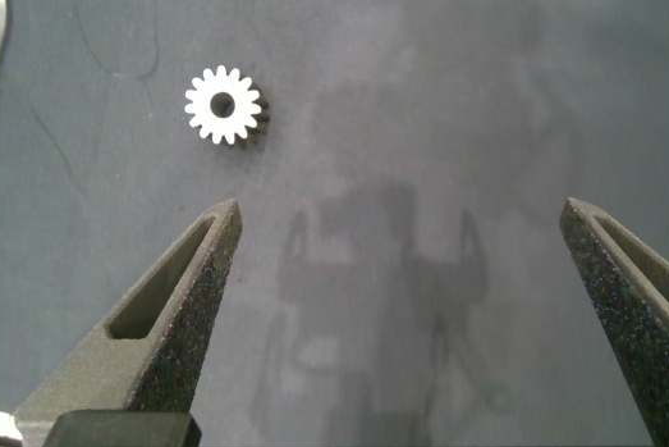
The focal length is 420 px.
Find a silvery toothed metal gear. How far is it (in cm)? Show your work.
Pixel: (227, 106)
Endpoints: (203, 70), (243, 140)
Size in the image = √((243 - 203)² + (140 - 70)²) = 81 px
Real size ≈ 4.3 cm
Depth = focal length × real size / size in the image = 420 × 4.3 / 81 = 22.3 cm
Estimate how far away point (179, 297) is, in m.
0.09
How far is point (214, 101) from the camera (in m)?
0.23
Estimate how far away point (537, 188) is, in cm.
26.0
